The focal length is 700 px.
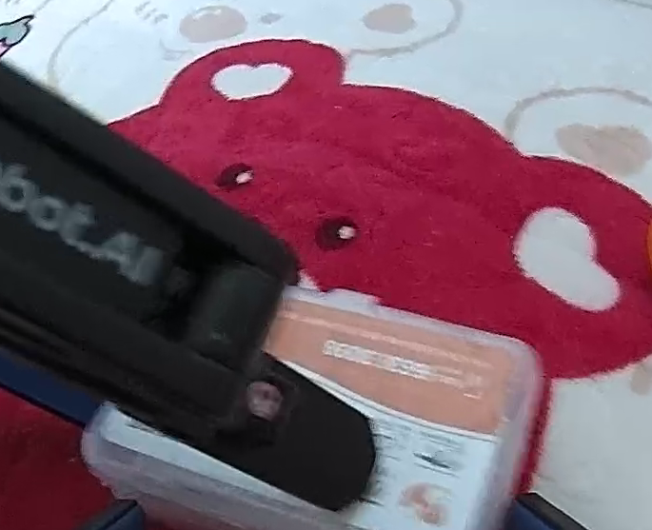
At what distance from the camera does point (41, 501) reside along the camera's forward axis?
0.155 meters

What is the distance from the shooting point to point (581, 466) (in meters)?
0.150

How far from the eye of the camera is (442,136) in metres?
0.251

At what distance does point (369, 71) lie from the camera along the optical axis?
0.295 meters

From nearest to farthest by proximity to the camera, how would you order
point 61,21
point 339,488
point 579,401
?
point 339,488
point 579,401
point 61,21

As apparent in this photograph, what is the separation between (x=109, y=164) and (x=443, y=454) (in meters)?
0.088

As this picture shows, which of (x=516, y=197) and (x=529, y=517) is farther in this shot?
(x=516, y=197)

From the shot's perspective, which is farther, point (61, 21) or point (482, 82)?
point (61, 21)

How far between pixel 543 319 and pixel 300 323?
0.072 meters

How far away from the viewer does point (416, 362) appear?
0.132m

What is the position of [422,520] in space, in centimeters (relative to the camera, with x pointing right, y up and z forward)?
(1.7, -4.5, 11.7)

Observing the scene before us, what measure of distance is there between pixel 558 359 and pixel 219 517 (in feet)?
0.312

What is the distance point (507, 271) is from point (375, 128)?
87 millimetres

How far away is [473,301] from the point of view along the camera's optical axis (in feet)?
0.630

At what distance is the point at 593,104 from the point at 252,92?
140 millimetres

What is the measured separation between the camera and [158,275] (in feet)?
0.205

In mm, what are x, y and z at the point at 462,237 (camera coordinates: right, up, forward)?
(41, 9, 210)

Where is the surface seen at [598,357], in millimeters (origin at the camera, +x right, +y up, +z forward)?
(71, -23, 173)

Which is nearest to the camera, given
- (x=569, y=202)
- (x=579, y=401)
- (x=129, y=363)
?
(x=129, y=363)

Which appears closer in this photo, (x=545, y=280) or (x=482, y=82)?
(x=545, y=280)

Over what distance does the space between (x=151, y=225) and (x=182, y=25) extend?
1.108 feet

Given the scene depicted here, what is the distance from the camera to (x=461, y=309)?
0.190 metres

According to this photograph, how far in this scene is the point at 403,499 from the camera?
0.396 feet
